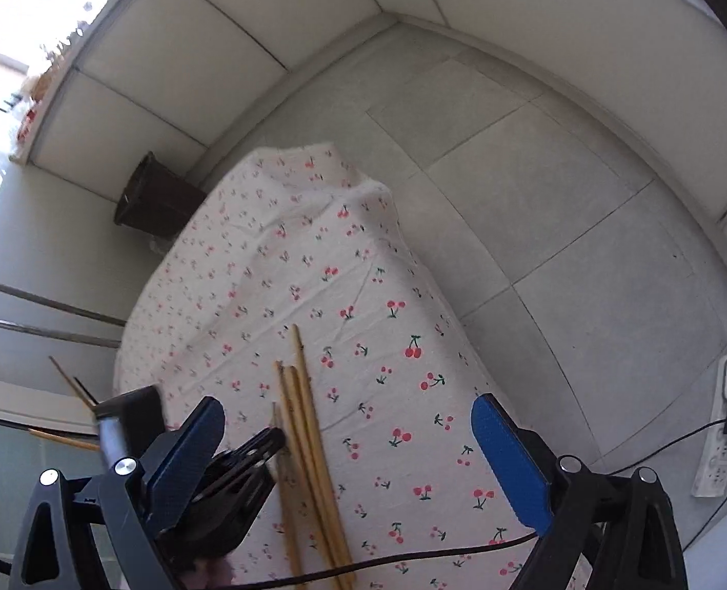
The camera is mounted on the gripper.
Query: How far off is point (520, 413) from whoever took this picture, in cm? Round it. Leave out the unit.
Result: 39
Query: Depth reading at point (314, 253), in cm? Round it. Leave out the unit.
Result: 30
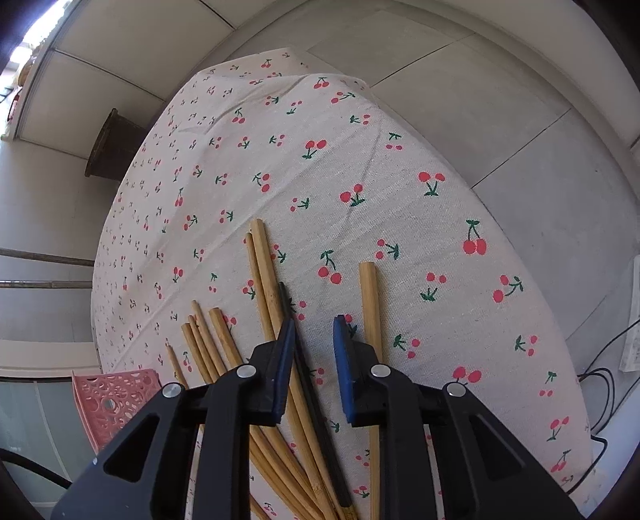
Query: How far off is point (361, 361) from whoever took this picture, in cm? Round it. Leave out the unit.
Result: 9
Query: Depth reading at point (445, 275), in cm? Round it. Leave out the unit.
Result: 10
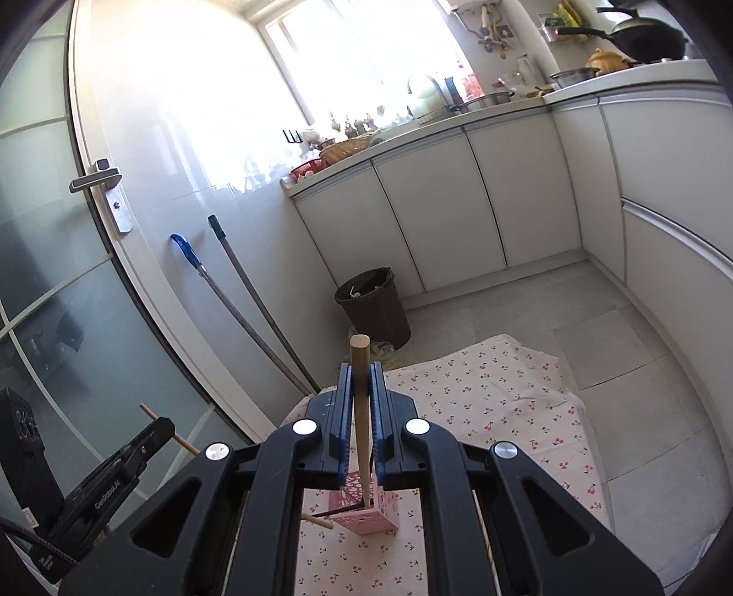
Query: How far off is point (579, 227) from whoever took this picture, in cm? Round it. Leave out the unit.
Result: 95
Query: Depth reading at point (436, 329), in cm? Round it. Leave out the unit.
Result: 118
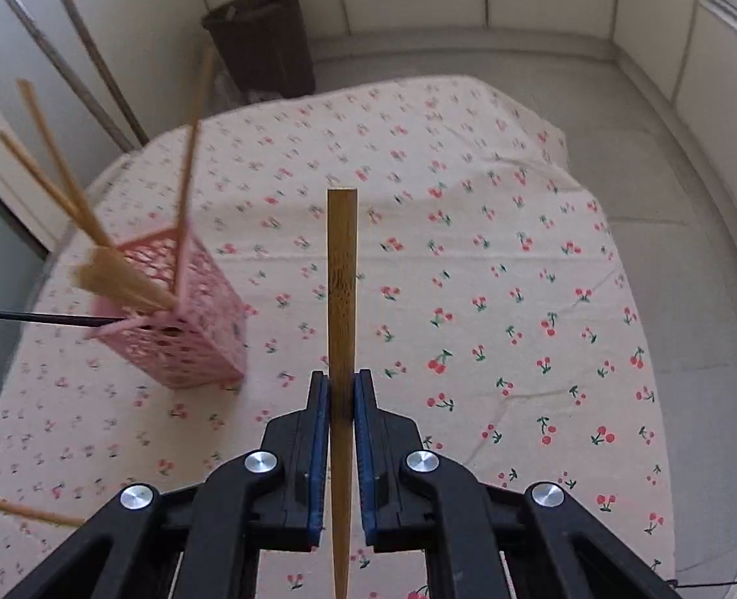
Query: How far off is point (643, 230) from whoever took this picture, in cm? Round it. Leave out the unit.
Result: 61
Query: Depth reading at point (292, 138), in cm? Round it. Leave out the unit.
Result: 42
